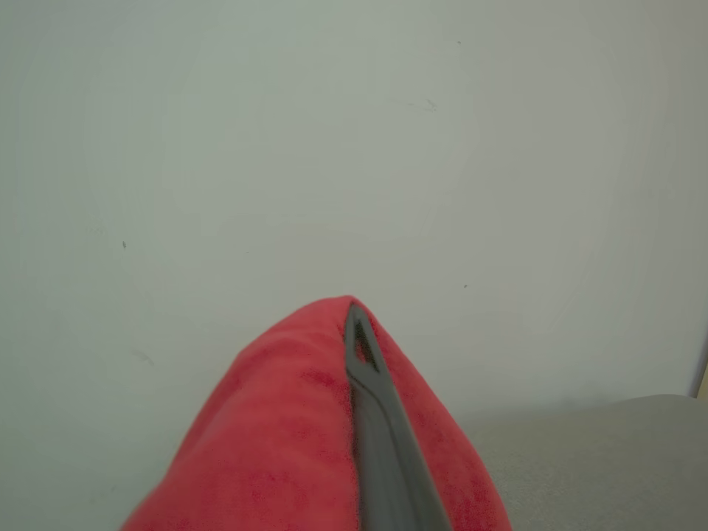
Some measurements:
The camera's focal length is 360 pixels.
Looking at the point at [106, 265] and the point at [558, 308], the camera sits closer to the point at [106, 265].
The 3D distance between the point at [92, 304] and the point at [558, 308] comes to 81.5 cm.
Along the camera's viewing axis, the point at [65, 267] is 44.9 cm out.
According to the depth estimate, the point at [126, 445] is 50.2 cm from the camera.
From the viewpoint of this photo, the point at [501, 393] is 72.1 cm away.
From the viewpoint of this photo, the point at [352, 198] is 56.3 cm away.
